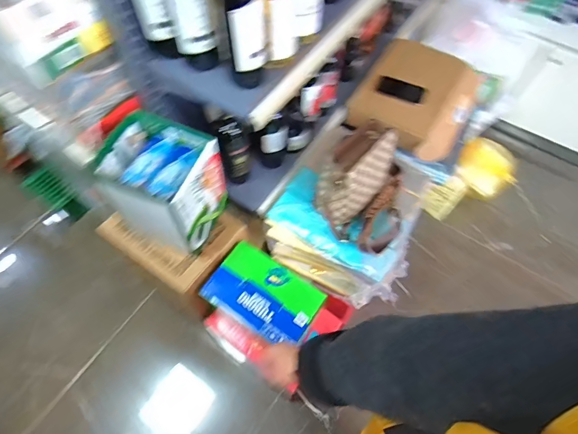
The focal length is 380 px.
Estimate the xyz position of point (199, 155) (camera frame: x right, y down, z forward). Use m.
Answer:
(-0.189, -0.130, 0.801)

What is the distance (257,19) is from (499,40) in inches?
46.48

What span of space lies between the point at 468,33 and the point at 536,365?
1.517m

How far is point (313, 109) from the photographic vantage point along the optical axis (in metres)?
1.043

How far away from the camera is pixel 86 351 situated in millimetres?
1305

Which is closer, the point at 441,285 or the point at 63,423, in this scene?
the point at 63,423

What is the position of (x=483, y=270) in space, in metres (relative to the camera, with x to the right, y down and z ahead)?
(1.150, 0.318, 2.250)

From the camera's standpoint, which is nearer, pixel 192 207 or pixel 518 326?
pixel 518 326

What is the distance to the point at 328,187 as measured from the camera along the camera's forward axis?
0.907 metres

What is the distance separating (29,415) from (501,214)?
213.3cm

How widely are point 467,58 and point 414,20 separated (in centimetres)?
26.2

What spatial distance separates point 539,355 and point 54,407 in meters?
1.397

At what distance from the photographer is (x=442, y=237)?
2272 millimetres

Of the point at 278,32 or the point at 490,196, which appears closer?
the point at 278,32

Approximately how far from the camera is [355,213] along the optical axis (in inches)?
37.36

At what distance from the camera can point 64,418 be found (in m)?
1.183

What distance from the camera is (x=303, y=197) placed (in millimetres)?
1022

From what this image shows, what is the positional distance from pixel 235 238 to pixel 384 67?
0.800 meters

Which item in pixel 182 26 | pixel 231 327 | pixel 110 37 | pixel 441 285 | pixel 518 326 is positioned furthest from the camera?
pixel 441 285

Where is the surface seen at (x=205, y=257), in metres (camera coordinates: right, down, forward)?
(-0.205, 0.099, 0.935)

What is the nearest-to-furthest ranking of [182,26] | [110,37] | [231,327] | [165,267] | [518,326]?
[518,326]
[182,26]
[110,37]
[165,267]
[231,327]

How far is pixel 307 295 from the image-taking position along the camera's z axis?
933 millimetres

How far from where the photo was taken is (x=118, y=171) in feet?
2.679
